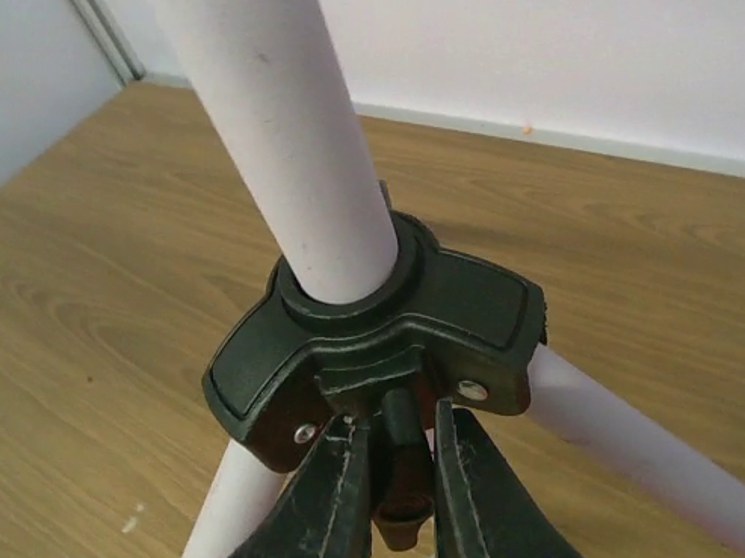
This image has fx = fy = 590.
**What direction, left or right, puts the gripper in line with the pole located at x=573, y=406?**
right

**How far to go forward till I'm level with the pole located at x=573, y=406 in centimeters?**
1.1

